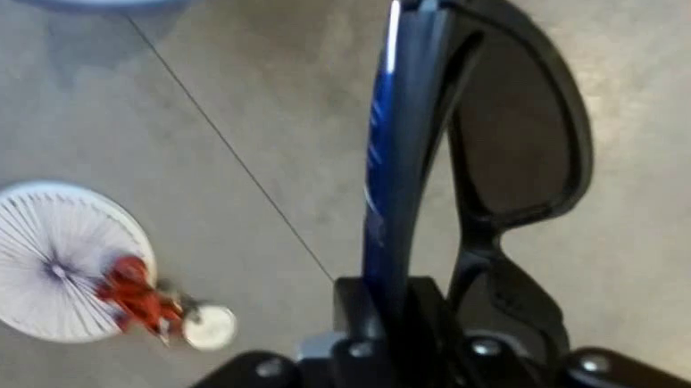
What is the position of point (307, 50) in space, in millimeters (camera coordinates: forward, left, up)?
(320, 19, 68)

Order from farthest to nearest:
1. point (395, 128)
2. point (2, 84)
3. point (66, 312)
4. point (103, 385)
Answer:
1. point (103, 385)
2. point (66, 312)
3. point (2, 84)
4. point (395, 128)

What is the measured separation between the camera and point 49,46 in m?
0.300

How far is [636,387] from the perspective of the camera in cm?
11.6

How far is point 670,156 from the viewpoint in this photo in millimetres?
374

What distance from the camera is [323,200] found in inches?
14.17

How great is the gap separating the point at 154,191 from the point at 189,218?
0.080 ft

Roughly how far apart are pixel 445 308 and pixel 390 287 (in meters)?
0.013

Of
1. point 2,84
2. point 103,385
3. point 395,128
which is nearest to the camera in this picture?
point 395,128

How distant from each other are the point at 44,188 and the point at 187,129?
83 mm

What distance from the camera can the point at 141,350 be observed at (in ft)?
1.295

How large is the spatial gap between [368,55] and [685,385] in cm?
23.5

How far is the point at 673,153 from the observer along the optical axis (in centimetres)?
37.4

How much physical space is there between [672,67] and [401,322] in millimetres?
260

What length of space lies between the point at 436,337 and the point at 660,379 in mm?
41

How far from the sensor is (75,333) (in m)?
0.373

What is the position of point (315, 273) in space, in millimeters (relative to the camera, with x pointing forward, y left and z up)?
(383, 18, -47)

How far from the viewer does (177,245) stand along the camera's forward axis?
0.361 meters

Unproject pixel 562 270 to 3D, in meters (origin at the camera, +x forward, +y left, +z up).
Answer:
(0.402, -0.127, -0.046)

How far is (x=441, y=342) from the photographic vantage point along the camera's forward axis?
0.136m

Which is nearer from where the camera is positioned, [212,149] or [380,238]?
[380,238]

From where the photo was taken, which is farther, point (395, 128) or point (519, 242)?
point (519, 242)

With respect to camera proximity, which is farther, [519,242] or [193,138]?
[519,242]
